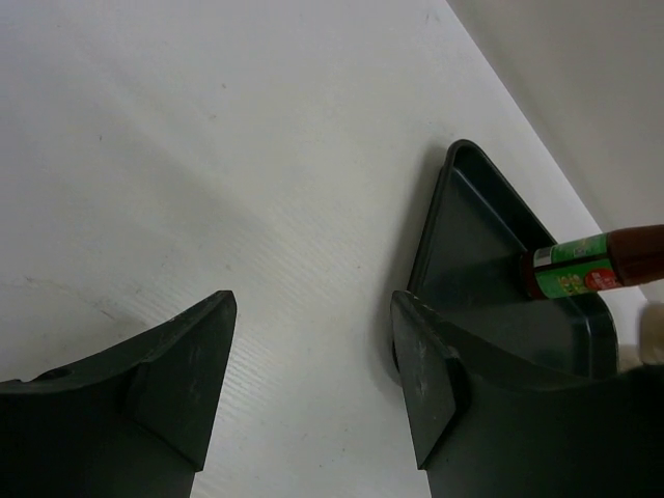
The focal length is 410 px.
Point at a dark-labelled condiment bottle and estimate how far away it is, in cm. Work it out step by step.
Pixel: (620, 258)
Edge pixels: (590, 236), (599, 289)
Apparent span = √((599 - 590)² + (289 - 236)²) = 54 px
True span ≈ 4.9 cm
Distance from the camera = focal length · true span / apparent span = 410 · 4.9 / 54 = 37.2 cm
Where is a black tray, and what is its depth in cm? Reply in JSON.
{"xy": [480, 225], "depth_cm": 38.8}
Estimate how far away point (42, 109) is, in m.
0.18
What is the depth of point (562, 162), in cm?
58.7
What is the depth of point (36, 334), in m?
0.16
